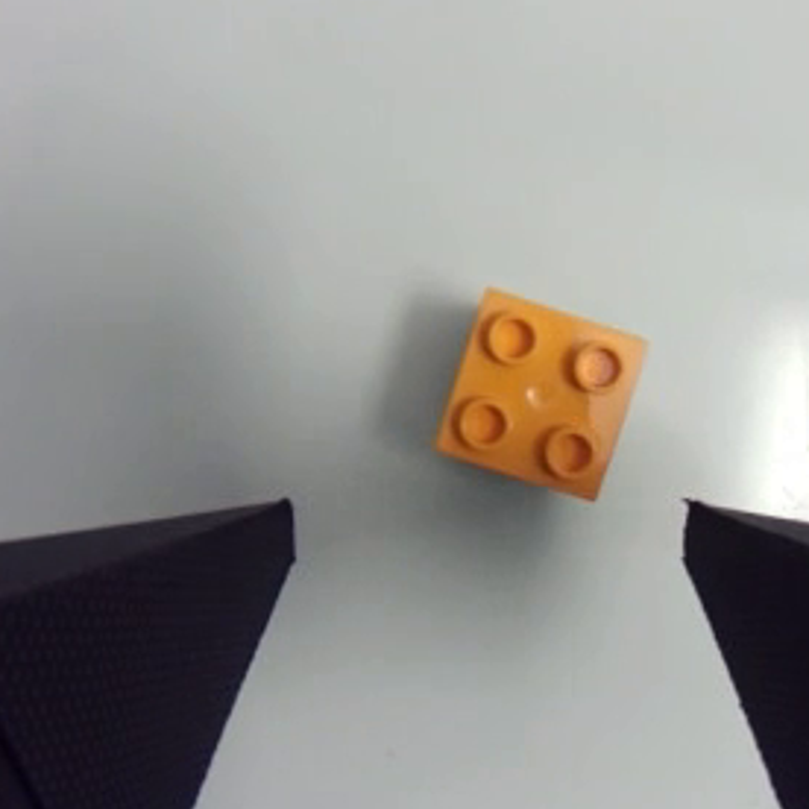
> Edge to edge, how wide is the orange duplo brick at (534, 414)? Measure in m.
about 0.03 m
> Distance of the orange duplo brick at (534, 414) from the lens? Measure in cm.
about 12 cm
